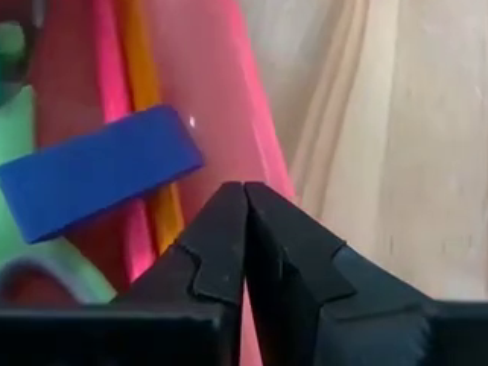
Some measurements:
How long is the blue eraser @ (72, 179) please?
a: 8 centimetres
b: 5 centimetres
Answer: b: 5 centimetres
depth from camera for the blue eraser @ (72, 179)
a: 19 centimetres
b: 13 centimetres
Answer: b: 13 centimetres
